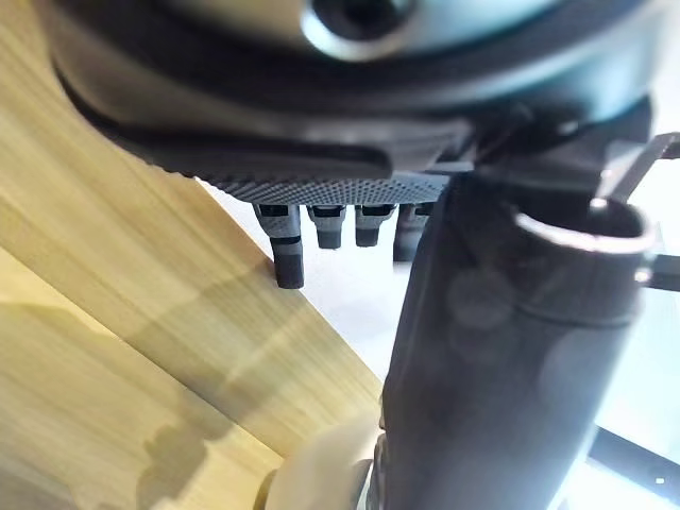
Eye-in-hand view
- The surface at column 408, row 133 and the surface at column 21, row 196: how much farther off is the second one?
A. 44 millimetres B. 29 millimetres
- A
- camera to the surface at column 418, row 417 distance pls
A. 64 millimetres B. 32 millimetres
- A
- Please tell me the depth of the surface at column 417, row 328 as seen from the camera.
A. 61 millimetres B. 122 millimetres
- A
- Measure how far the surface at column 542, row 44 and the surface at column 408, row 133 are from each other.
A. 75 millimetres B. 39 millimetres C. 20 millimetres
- C
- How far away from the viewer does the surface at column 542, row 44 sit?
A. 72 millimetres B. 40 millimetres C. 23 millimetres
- B
